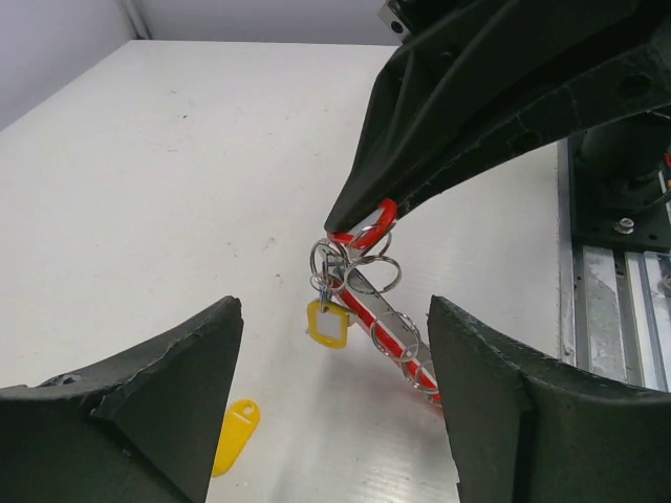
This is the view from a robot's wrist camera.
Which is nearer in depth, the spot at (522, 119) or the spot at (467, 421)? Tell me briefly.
Should be the spot at (467, 421).

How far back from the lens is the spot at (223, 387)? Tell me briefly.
I'd estimate 0.130 m.

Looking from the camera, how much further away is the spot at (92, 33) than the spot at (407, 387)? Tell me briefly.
I'd say 0.417 m.

